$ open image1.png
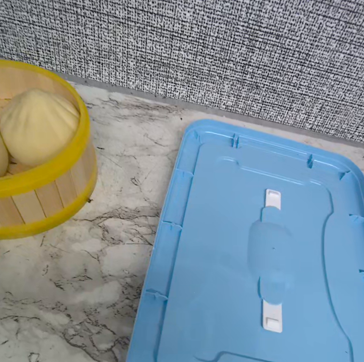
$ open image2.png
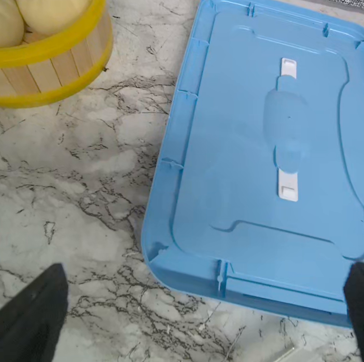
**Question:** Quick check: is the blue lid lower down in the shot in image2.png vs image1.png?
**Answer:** no

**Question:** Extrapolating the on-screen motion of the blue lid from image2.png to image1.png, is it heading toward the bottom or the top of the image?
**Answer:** the bottom

